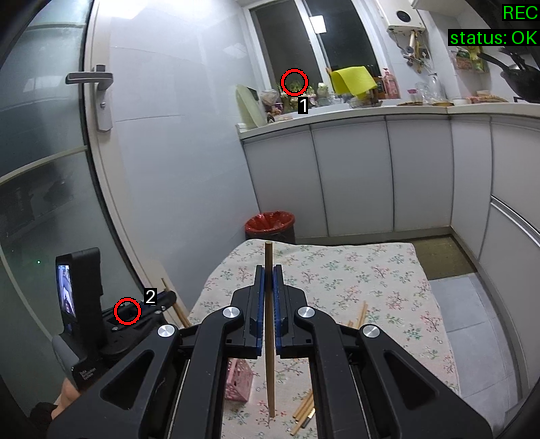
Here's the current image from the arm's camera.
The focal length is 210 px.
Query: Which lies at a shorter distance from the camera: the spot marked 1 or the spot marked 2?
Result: The spot marked 2
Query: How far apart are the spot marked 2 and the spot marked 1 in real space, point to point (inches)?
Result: ~70.3 in
